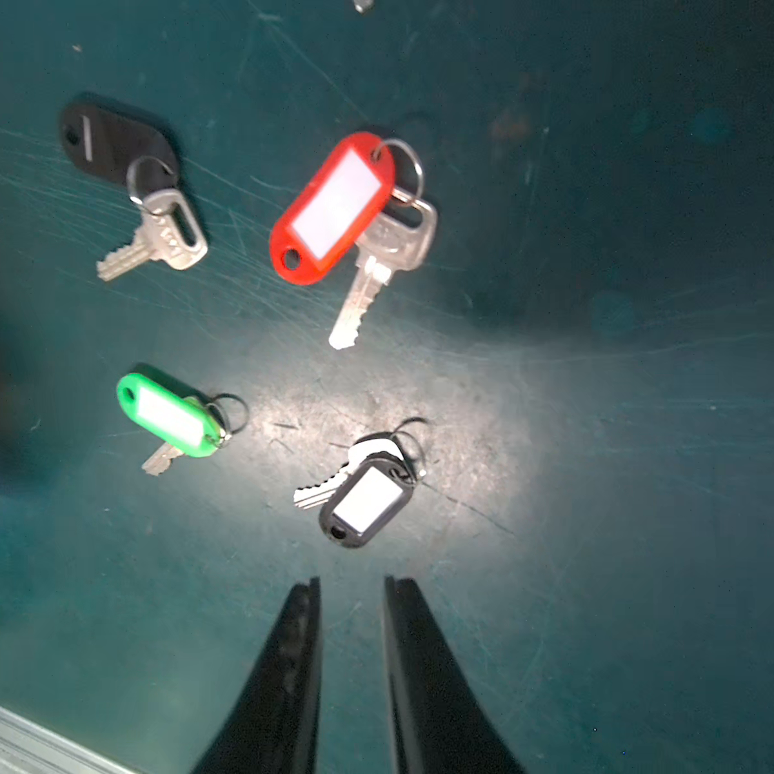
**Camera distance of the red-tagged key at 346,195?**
12.9 cm

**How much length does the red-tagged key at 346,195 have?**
4.6 cm

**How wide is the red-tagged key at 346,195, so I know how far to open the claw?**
2.1 cm

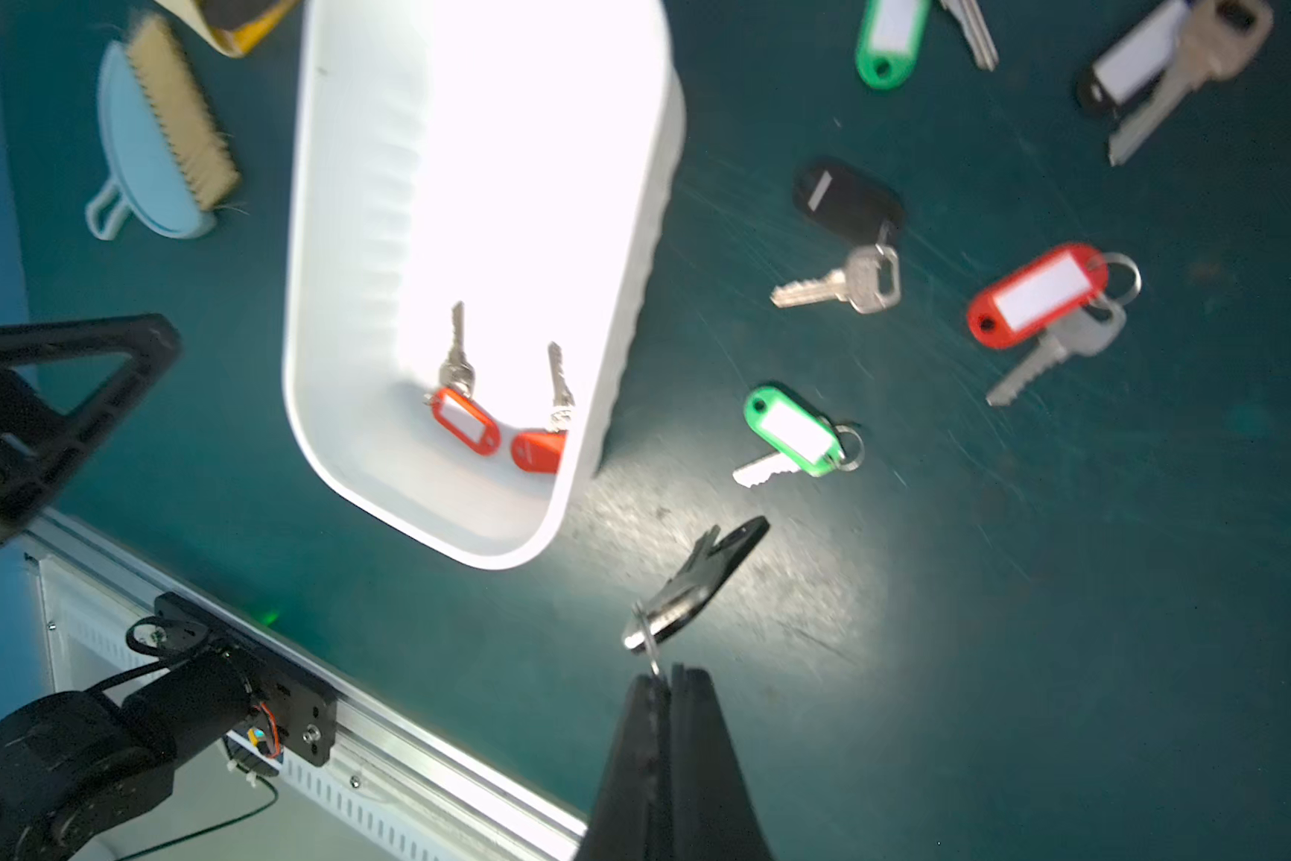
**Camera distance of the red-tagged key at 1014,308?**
20.0 cm

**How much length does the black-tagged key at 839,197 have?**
4.9 cm

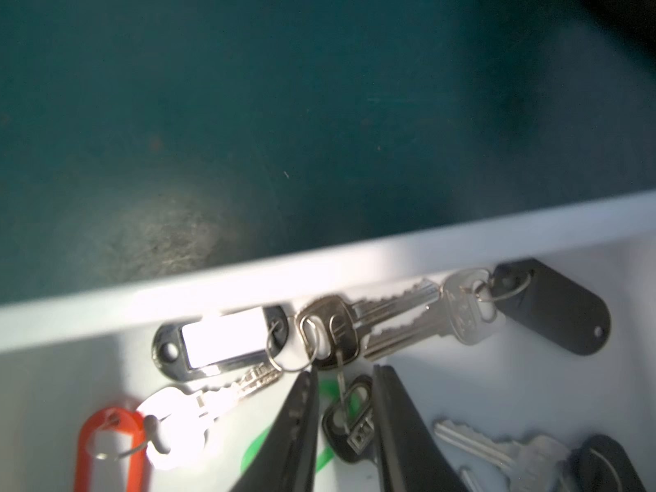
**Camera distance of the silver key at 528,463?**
10.4 cm

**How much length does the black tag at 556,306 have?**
5.0 cm

